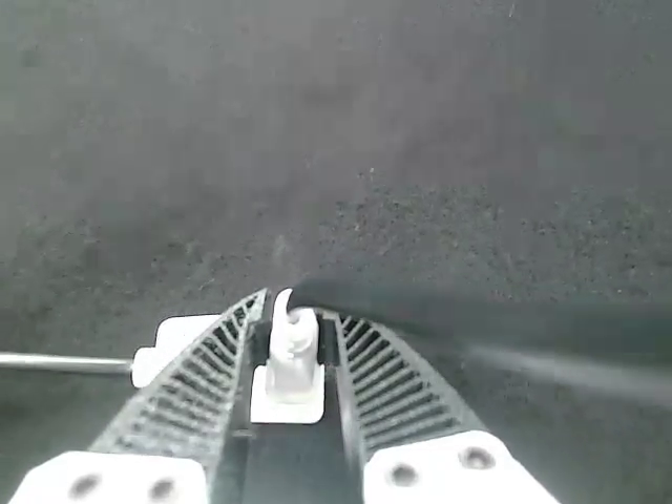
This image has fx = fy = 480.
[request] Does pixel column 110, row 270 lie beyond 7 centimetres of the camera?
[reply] Yes
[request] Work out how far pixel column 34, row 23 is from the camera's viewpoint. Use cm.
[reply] Approximately 22.1 centimetres
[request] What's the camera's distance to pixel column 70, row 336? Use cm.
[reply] Approximately 16.2 centimetres
